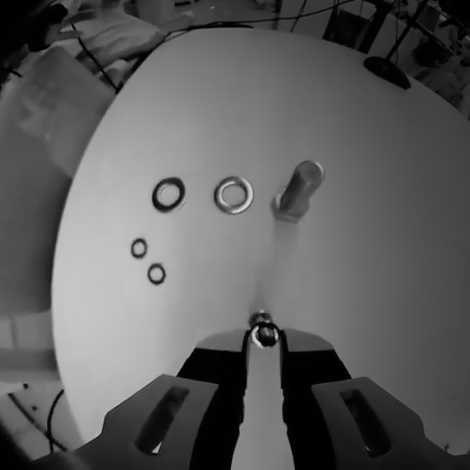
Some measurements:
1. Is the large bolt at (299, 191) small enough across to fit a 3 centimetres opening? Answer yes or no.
Yes.
